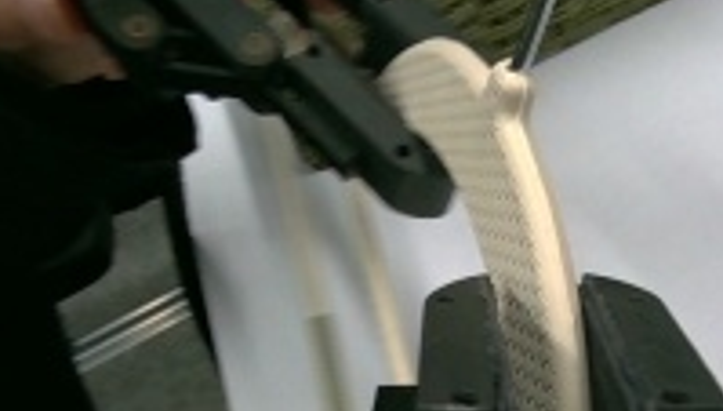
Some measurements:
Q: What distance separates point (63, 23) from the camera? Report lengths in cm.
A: 20.3
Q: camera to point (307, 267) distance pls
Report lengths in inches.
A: 13.1
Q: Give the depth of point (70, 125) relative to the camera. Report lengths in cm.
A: 28.4
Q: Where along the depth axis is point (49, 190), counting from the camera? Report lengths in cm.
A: 30.2
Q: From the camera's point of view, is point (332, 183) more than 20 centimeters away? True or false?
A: true
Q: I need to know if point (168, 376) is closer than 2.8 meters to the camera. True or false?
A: true
